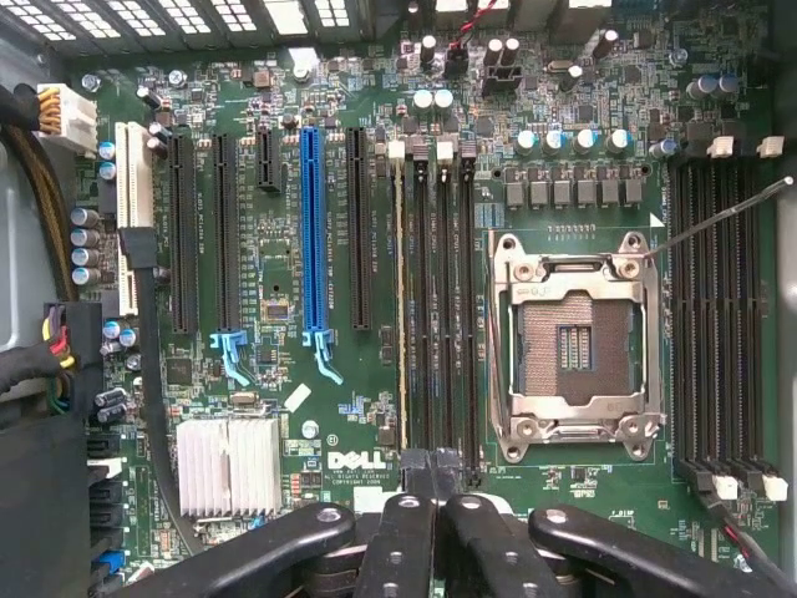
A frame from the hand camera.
Which word wrongly describes where the CPU socket is relative to the heatsink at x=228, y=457, left or right?
Answer:
Left
If a robot that mixes up left and right were told to grab the one on the right in this view, which of the heatsink or the CPU socket would it grab?
Answer:
The heatsink
Taking image rows numbered from the bottom, is the row of the CPU socket minus the row of the heatsink negative or positive?
Answer:
Positive
